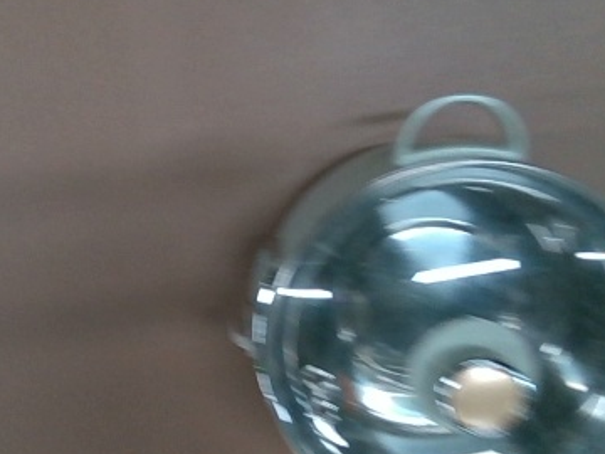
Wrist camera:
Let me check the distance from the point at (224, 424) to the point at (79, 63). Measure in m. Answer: About 0.323 metres.
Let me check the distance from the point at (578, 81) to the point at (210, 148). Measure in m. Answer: About 0.276 metres.
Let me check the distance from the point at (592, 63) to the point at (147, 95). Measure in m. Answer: About 0.330 metres.
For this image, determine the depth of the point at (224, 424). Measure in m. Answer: About 0.554 metres.
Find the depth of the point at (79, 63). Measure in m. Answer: About 0.495 metres.
